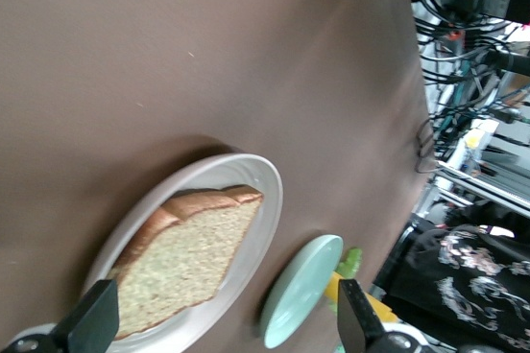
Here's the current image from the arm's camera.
Shift the hand to face the plate @ x=144, y=352: how much over and up or down (inches)?
3.1 inches to the left, 4.7 inches down
The bread slice, relative to the gripper: left side or right side?
left
How far forward, along the gripper's axis, is the bread slice from the tips of the jaws (inches)?
approx. 3.9 inches
Along the approach vector, what's the offset from the TCP to the plate @ x=144, y=352 (inches)?
approx. 5.1 inches
